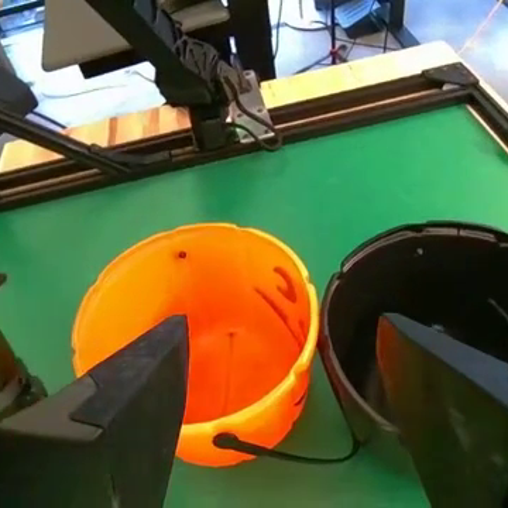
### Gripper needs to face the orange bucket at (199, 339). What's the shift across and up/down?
left by 57 mm / down by 179 mm

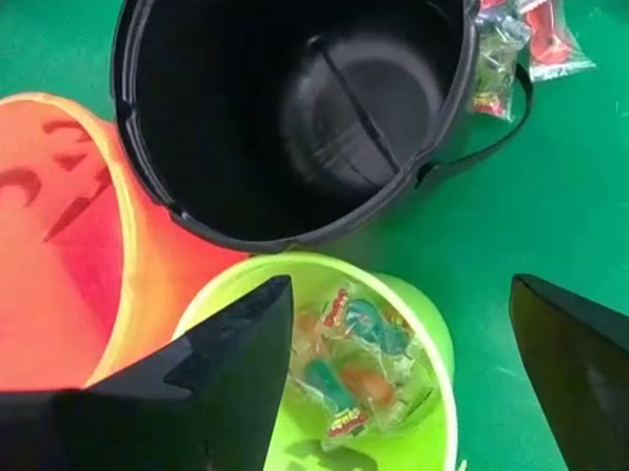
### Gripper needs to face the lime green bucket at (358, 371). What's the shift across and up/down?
left by 14 mm / down by 140 mm

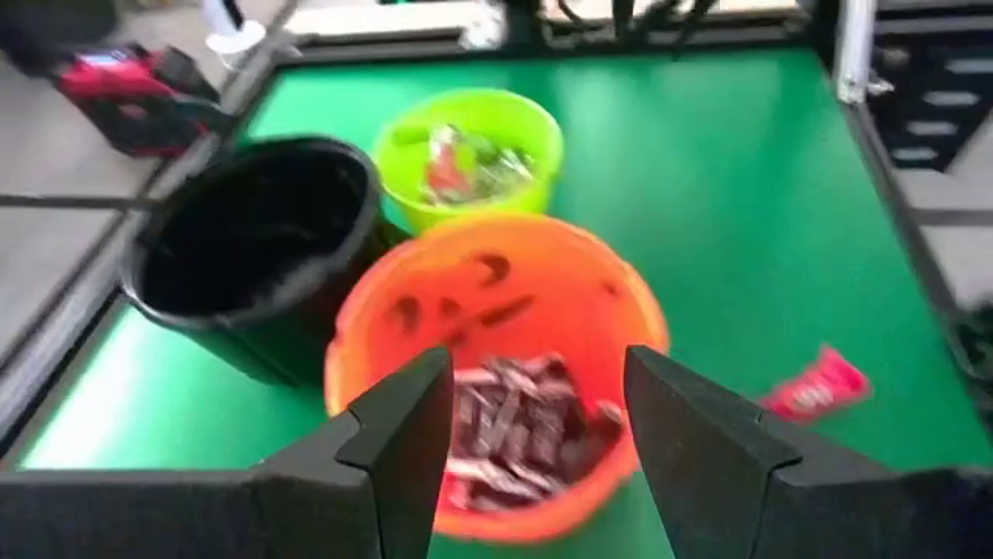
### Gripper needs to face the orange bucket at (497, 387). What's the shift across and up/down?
left by 13 mm / down by 137 mm

